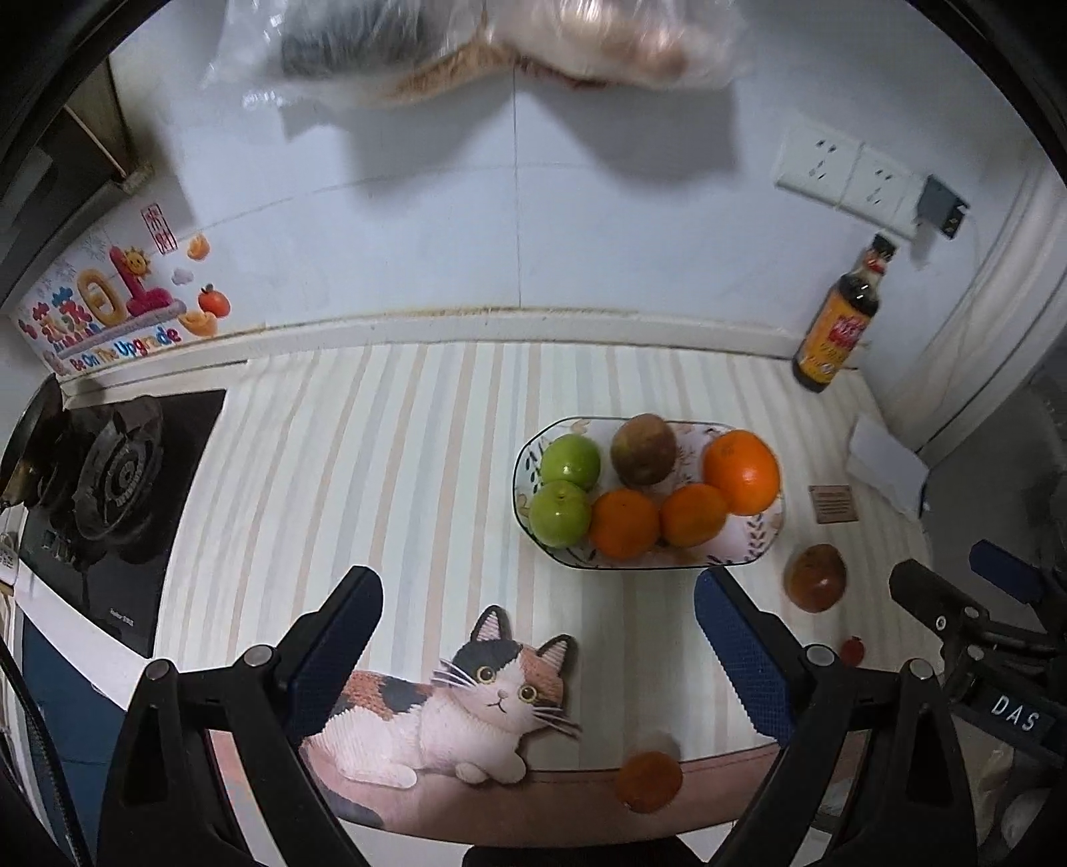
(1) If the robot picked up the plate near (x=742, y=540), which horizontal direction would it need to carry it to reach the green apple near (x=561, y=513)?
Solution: Left
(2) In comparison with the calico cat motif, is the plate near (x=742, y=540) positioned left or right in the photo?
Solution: Right
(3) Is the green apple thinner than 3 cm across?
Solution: No
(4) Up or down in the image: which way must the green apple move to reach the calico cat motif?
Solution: Down
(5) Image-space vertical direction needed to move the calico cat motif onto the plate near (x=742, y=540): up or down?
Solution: Up
